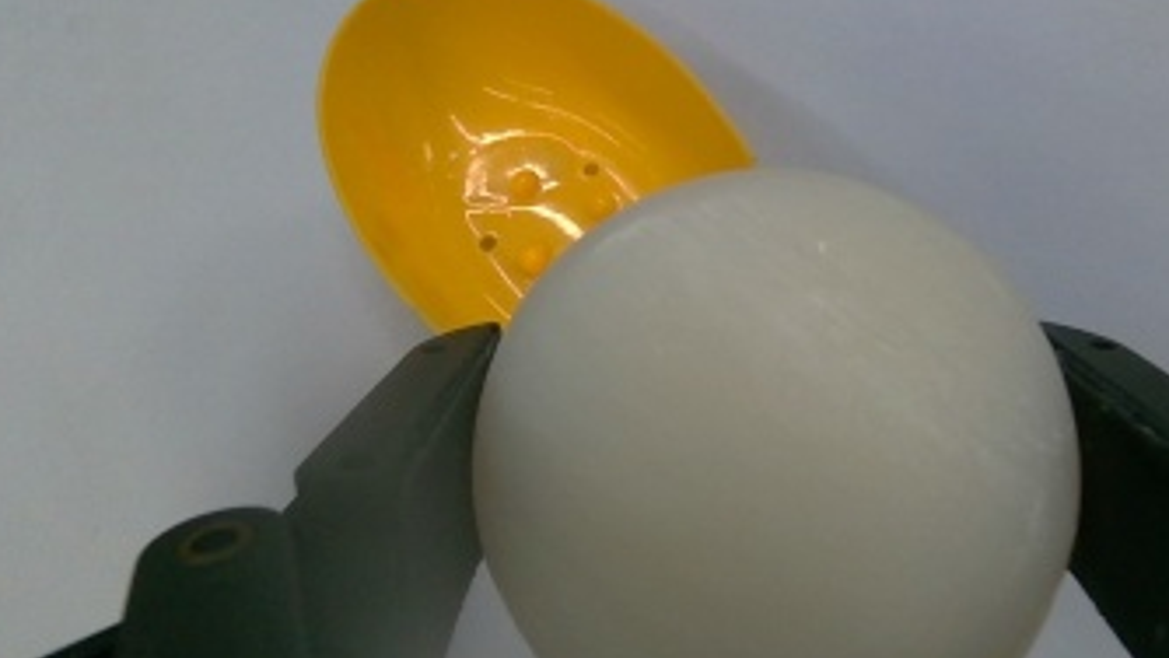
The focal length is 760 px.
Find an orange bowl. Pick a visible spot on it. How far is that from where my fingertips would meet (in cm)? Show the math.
Where the fingertips would meet: at (751, 369), depth ~ 11.2 cm
Orange bowl: at (491, 169), depth ~ 18.9 cm
Ahead = object depth - fingertip depth = 18.9 - 11.2 = 7.7 cm
Right of the fingertips ~ -5.8 cm
Down from the fingertips ~ -4.5 cm
Distance = sqrt(ahead**2 + right**2 + down**2) = sqrt(7.7**2 + (-5.8)**2 + (-4.5)**2) = 10.6 cm
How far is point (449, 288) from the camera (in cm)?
17.2
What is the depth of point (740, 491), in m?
0.07
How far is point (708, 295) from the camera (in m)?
0.08
